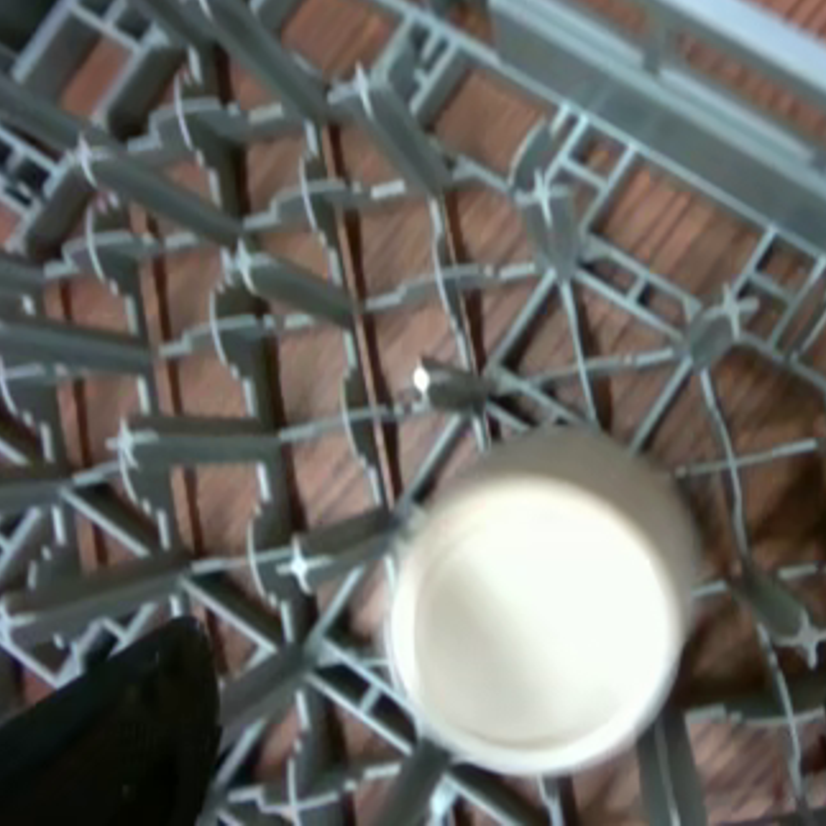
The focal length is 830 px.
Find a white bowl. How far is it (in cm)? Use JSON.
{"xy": [545, 561], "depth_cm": 15.7}
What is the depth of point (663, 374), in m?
0.272
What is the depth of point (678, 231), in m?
0.276
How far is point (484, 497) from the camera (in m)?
0.161
